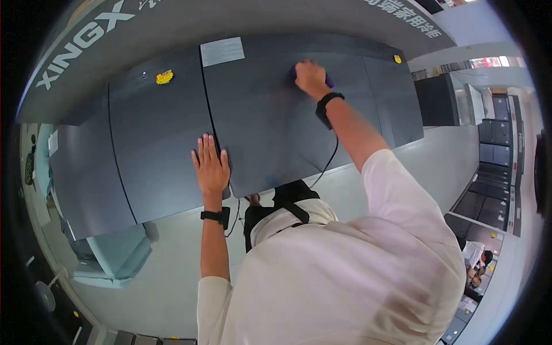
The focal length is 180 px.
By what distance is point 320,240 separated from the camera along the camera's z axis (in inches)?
11.70

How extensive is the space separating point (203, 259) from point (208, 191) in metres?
0.187

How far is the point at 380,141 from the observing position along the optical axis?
0.291m

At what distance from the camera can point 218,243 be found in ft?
1.351

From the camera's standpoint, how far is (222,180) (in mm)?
476

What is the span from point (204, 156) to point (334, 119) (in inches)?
13.72

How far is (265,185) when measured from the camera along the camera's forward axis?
547mm

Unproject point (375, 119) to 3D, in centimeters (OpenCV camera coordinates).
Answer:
(39.4, -22.3, 61.6)

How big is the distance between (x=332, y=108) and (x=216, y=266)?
1.520 ft

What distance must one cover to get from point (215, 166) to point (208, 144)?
67mm

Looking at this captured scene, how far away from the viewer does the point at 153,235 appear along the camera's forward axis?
117.7 centimetres

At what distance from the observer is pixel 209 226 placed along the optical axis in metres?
0.421

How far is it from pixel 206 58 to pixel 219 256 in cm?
57.6

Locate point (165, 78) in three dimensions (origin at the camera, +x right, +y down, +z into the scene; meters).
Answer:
(-0.349, -0.295, 0.401)

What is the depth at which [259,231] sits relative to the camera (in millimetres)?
546

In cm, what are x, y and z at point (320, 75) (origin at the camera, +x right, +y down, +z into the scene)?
(11.6, -27.6, 42.7)

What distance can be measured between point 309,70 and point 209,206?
0.468 meters

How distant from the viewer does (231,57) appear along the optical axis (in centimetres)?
44.5
